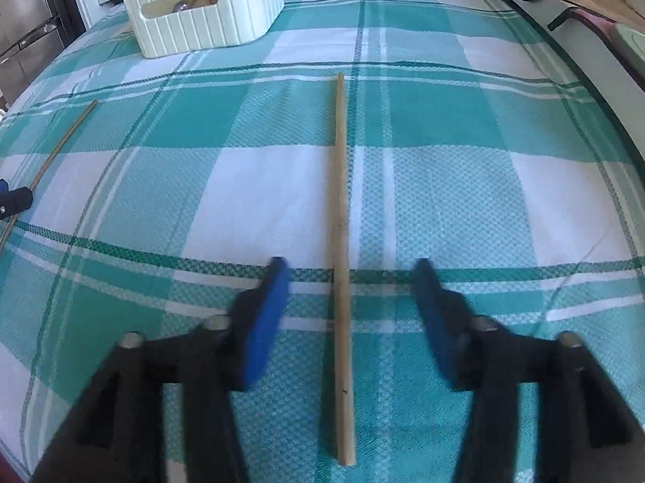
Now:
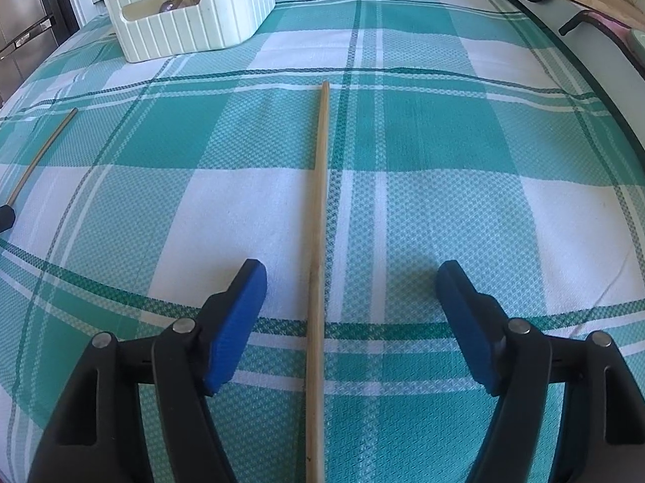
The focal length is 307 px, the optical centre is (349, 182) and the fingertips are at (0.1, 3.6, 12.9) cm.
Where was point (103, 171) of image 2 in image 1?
[131, 153]
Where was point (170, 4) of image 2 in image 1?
[184, 4]
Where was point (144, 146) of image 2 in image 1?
[170, 130]
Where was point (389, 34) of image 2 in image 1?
[391, 31]
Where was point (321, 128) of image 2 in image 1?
[339, 111]
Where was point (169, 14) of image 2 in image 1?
[187, 13]
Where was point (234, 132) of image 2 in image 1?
[256, 116]
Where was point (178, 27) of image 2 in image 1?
[196, 25]
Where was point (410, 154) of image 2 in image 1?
[414, 133]
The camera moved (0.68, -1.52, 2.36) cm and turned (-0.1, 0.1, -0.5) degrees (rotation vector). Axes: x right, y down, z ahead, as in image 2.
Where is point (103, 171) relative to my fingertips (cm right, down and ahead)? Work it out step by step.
Same point in image 1: (131, 153)
Lens distortion: too large to triangulate
Estimated depth ≈ 15.5 cm
Right of the camera ≈ -16.3 cm
Down from the camera ≈ -0.7 cm
Offset = (right, down, depth) - fingertips = (-16.3, -0.7, 15.5) - (0.1, 3.6, 12.9) = (-16.4, -4.3, 2.6) cm
Would closing now pinch that exact spot? no
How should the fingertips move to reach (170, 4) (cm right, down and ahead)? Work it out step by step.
Same point in image 1: (184, 4)
Lens distortion: too large to triangulate
Estimated depth ≈ 20.5 cm
Right of the camera ≈ -15.9 cm
Down from the camera ≈ -15.9 cm
Offset = (right, down, depth) - fingertips = (-15.9, -15.9, 20.5) - (0.1, 3.6, 12.9) = (-16.0, -19.5, 7.6) cm
Would closing now pinch that exact spot? no
